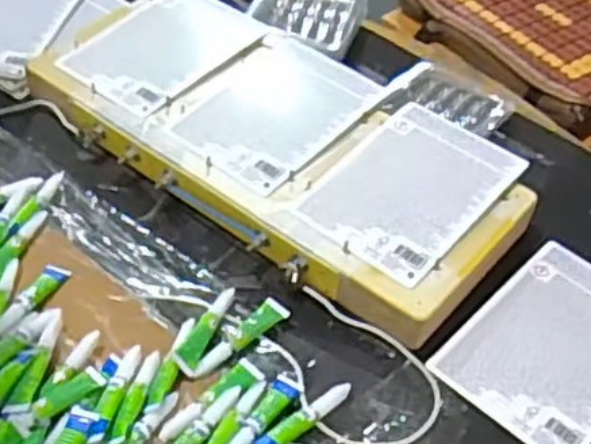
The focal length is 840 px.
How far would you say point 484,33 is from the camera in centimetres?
113.7

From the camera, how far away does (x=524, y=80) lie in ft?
3.543

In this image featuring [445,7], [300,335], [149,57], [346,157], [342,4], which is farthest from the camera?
[445,7]

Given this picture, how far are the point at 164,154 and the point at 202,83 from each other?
0.297ft

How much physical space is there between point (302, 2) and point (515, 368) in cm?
43.9

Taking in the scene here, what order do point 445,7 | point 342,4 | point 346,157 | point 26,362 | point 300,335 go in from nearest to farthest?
point 26,362
point 300,335
point 346,157
point 342,4
point 445,7

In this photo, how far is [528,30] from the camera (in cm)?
113.5

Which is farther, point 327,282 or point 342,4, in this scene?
point 342,4

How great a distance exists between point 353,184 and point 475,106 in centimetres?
18.3

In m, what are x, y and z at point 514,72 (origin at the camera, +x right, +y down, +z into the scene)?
(0.280, -0.191, 1.090)

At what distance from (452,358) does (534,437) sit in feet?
0.253

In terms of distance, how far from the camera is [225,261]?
0.647 metres

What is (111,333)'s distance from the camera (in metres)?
0.581

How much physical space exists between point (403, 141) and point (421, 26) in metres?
0.546

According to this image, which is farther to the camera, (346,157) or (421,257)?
(346,157)

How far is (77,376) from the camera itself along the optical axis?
1.787ft

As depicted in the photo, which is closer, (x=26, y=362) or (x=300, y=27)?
(x=26, y=362)

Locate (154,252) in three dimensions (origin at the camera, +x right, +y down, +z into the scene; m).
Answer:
(-0.110, 0.024, 0.650)

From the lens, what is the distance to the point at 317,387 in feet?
1.851

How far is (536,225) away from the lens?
694 mm

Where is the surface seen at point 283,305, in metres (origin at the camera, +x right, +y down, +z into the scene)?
(-0.009, 0.060, 0.603)

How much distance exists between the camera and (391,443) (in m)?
0.541

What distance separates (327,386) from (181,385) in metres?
0.099
